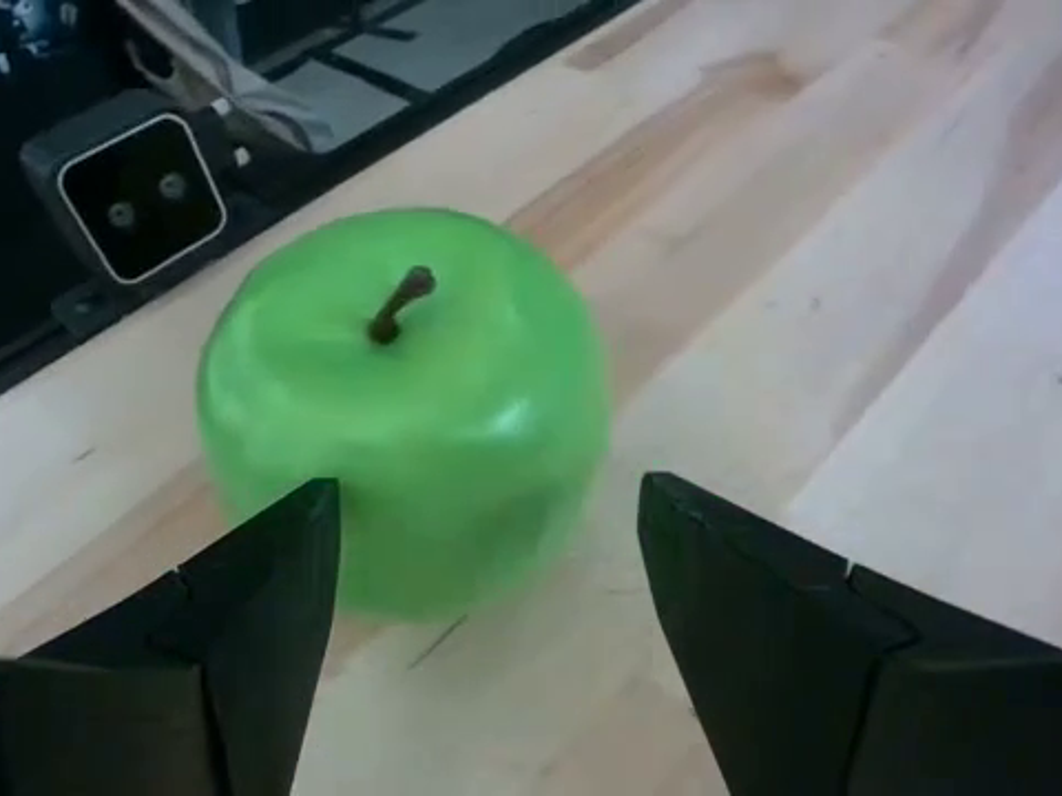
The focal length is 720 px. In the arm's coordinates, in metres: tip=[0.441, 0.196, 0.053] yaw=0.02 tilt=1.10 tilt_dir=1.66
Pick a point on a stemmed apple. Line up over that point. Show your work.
Stemmed apple: at (403, 410)
Spot straight below the gripper: (515, 585)
Offset right in the picture ≈ -0.014 m
Offset up in the picture ≈ 0.015 m
Picture right, in the arm's axes = (cos(yaw), sin(yaw)) = (cos(0.02), sin(0.02)) = (1.000, 0.020)
Picture up, in the arm's axes = (-sin(yaw), cos(yaw)) = (-0.020, 1.000)
Move = offset right × picture right + offset up × picture up = -0.014 × (1.000, 0.020) + 0.015 × (-0.020, 1.000) = (-0.014, 0.015) m
Target = tip + move = (0.441, 0.196) + (-0.014, 0.015) = (0.427, 0.211) m
Length of the move = √((-0.014)² + 0.015²) = 0.021 m
Lined up already (within 0.02 m)? 0.021 ≥ 0.02, so no
